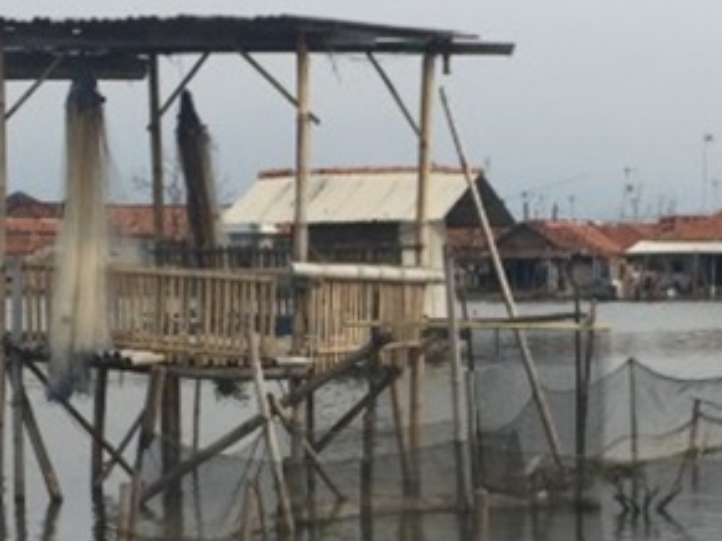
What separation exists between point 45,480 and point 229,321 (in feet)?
17.3

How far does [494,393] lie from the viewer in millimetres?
17148

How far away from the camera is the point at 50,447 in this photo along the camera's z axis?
28.1m

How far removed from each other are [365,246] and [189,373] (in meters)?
5.47

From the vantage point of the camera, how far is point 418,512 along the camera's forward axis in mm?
15672

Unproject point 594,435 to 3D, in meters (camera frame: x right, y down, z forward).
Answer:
(2.10, 1.49, 17.72)

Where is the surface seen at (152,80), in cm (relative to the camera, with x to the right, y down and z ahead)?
(-192, -176, 1893)

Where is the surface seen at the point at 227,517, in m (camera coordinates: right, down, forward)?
(-1.04, 1.93, 15.54)

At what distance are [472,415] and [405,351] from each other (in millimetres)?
1341

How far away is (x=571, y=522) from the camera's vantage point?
49.7ft

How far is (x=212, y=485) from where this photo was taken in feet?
52.7

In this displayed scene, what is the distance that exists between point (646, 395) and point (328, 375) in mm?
4986

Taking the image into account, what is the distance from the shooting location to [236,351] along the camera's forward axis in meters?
15.8

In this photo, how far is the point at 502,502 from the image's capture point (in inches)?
611

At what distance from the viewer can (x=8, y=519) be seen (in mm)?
19889

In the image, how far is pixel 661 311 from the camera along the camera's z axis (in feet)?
235

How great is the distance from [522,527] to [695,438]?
18.6 ft
